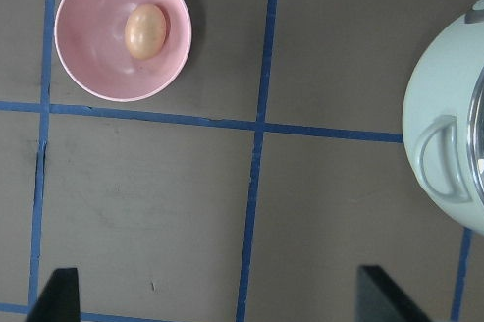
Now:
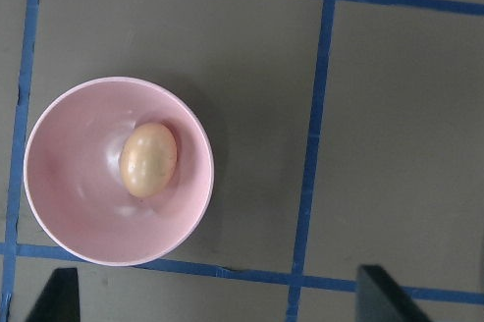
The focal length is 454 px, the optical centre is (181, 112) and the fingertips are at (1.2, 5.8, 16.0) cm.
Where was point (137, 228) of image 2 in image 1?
[137, 80]
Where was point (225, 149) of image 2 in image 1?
[204, 27]
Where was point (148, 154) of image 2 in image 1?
[144, 26]
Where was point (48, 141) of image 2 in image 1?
[71, 17]
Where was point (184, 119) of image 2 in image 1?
out of view
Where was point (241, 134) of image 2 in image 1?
[215, 15]
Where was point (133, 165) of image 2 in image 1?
[133, 35]
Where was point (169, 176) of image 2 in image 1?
[160, 43]
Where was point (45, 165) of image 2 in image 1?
[69, 35]
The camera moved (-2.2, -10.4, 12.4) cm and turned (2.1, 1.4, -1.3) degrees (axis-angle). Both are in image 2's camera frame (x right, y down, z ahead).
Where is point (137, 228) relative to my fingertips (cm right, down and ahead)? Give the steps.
Match in image 1: (137, 80)
Lens distortion: small
Without the rotation = (137, 80) rotated by (-2.1, -1.4, 1.3) degrees = (126, 96)
Shift in y = 96 - 228 = -132 px
Pixels from centre = 96 - 112 = -16 px
Depth = (focal length * move down - pixels from centre * move ahead) / shift = (454 * (-10.4) - (-16) * 12.4) / (-132) = (-4721.6 - (-198.4)) / (-132) = -4523.2 / (-132) = 34.3 cm
Right of the camera = (x - centre x) * depth / focal length = (137 - 181) * 34.3 / 454 = -3.3 cm
Down from the camera = (y - centre y) * depth / focal length = (228 - 112) * 34.3 / 454 = 8.8 cm
From the fingertips = (right, down, depth) - fingertips = (-3.3, 8.8, 34.3) - (1.2, 5.8, 16.0) = (-4.5, 3.0, 18.3) cm
Between the fingers? no
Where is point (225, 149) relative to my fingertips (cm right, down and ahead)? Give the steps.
Match in image 1: (204, 27)
Lens distortion: small
Without the rotation = (204, 27) rotated by (-2.1, -1.4, 1.3) degrees = (195, 45)
Shift in y = 45 - 149 = -104 px
Pixels from centre = 45 - 112 = -67 px
Depth = (focal length * move down - pixels from centre * move ahead) / shift = (454 * (-10.4) - (-67) * 12.4) / (-104) = (-4721.6 - (-830.8)) / (-104) = -3890.8 / (-104) = 37.4 cm
Right of the camera = (x - centre x) * depth / focal length = (225 - 181) * 37.4 / 454 = 3.6 cm
Down from the camera = (y - centre y) * depth / focal length = (149 - 112) * 37.4 / 454 = 3.0 cm
From the fingertips = (right, down, depth) - fingertips = (3.6, 3.0, 37.4) - (1.2, 5.8, 16.0) = (2.4, -2.8, 21.4) cm
Between the fingers? no
